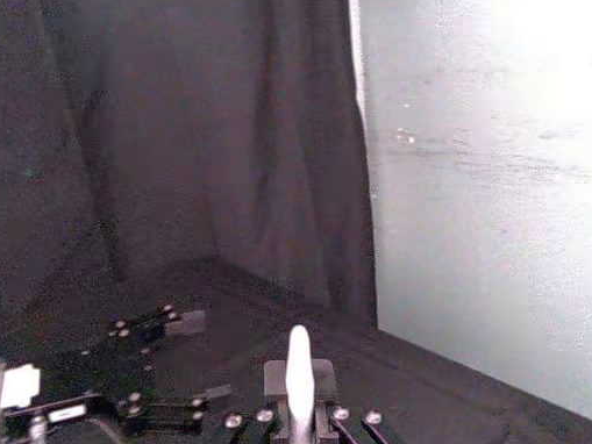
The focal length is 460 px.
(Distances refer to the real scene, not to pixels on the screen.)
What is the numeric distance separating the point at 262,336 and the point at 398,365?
171mm

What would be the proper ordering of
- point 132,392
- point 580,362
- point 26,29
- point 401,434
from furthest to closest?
1. point 580,362
2. point 26,29
3. point 401,434
4. point 132,392

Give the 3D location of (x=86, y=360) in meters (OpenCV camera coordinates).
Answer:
(-0.155, 0.103, 0.332)

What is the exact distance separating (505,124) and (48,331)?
74.4cm

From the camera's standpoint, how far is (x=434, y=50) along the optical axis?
737 millimetres

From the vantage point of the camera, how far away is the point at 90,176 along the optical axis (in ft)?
2.36

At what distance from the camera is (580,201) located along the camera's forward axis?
65.1cm

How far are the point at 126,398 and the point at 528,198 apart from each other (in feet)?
2.05

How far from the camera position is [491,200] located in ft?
2.44

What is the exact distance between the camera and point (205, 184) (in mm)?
833

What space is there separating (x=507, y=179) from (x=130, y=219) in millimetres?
616

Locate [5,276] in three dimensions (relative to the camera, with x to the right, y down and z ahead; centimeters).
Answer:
(-44.8, 8.4, 67.9)

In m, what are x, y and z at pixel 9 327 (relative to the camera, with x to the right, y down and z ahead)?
(-0.443, 0.164, 0.685)

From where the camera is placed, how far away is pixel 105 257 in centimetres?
76.9

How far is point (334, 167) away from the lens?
0.87m

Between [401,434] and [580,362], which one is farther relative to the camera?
[580,362]

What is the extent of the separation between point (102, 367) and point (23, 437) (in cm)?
6.4

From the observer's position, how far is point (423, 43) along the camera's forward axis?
2.442 feet

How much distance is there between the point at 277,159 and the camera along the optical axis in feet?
2.82

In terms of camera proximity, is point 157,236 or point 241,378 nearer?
point 241,378

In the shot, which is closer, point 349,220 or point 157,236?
point 157,236

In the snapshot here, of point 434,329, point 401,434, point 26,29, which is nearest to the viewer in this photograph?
point 401,434

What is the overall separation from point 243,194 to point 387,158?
27.9 centimetres
